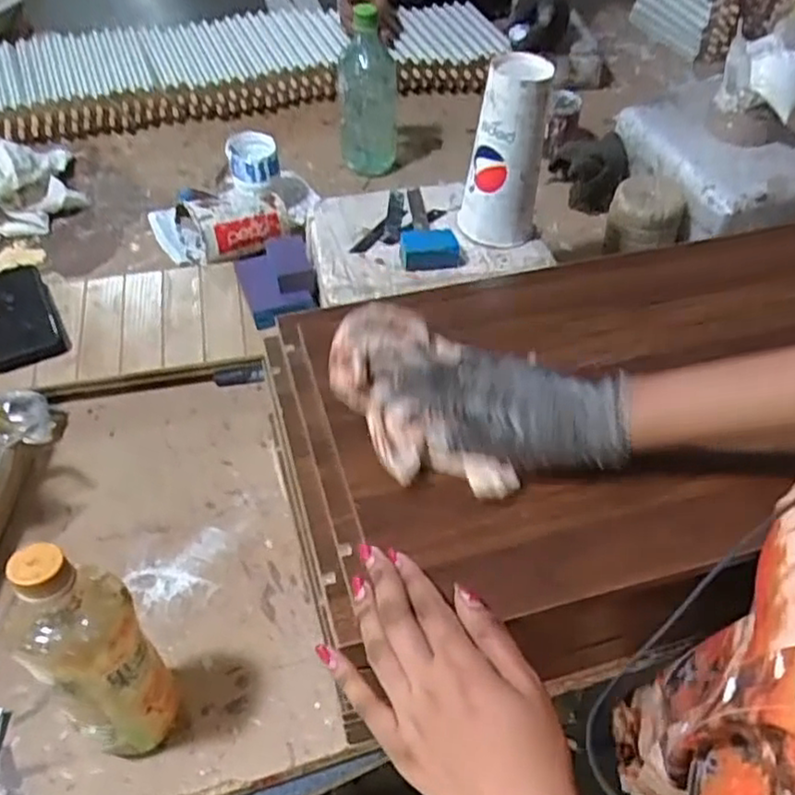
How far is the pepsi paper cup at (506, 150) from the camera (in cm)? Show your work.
Opposite edges: (518, 52), (492, 248)
True span ≈ 21.1 cm
Span in pixels = √((518 − 492)² + (248 − 52)²) = 198 px
Focal length ≈ 680 px
Depth = focal length × true span ÷ span in pixels = 680 × 21.1 ÷ 198 = 72.5 cm
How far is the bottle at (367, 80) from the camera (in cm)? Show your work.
Opposite edges: (368, 2), (368, 178)
True span ≈ 24.7 cm
Span in pixels = 178 − 2 = 176 px
Depth = focal length × true span ÷ span in pixels = 680 × 24.7 ÷ 176 = 95.4 cm
